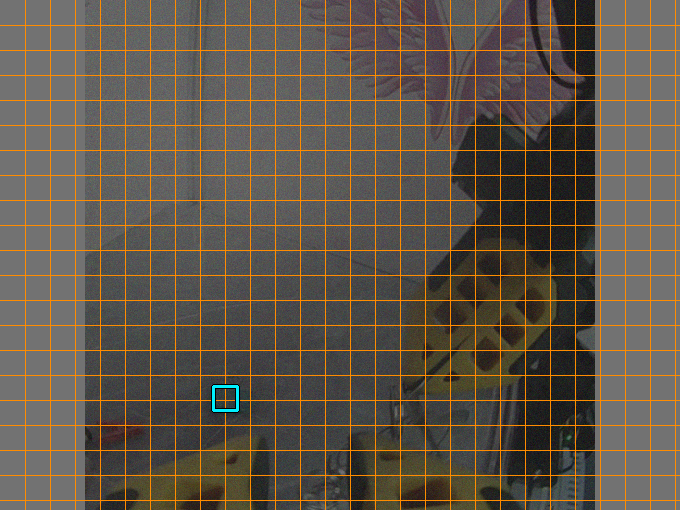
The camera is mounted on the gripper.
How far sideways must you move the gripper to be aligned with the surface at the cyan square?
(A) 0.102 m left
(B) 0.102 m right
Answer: A
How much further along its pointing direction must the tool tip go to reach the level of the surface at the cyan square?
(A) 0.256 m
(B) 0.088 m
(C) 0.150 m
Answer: A
